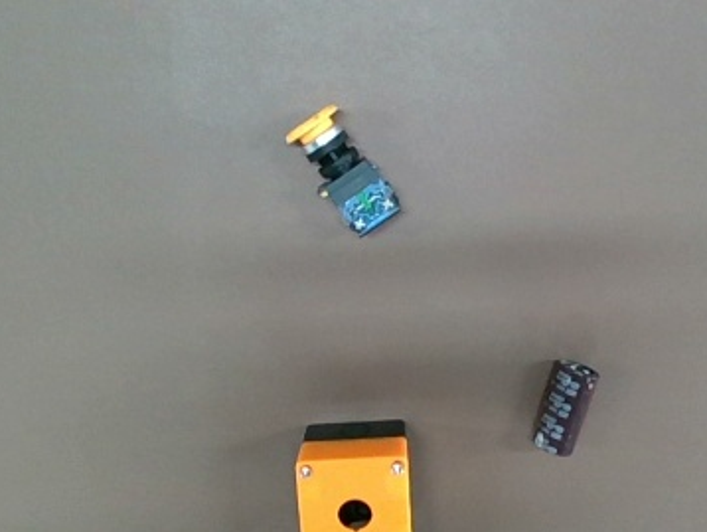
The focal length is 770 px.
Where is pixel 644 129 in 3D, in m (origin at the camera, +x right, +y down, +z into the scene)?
(0.195, -0.092, 0.497)

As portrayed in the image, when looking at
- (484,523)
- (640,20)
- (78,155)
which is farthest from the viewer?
(484,523)

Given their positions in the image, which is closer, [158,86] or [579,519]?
[158,86]

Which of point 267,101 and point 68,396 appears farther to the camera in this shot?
point 68,396

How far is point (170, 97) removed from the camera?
51.0 cm

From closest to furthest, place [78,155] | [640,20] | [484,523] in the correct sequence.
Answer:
[640,20]
[78,155]
[484,523]

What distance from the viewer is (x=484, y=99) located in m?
0.50

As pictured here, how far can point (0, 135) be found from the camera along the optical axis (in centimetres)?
52.0

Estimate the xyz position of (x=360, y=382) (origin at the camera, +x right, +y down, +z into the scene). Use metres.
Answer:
(0.006, 0.082, 0.541)

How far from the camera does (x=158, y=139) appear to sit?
0.52 meters

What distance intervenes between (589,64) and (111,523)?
1.527 feet

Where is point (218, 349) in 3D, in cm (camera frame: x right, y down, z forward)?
(-9.2, 5.8, 54.1)

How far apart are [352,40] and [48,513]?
0.40 metres

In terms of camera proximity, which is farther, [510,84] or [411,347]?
[411,347]

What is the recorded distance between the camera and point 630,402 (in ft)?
1.75

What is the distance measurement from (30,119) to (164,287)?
0.447ft

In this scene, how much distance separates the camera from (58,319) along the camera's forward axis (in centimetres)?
54.2

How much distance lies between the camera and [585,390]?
508 mm

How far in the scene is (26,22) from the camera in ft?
1.66

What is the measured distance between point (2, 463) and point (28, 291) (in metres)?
0.13

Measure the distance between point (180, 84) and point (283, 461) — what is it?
26.9 cm

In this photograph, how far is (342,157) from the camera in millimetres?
487

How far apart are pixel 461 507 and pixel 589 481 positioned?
0.10 m
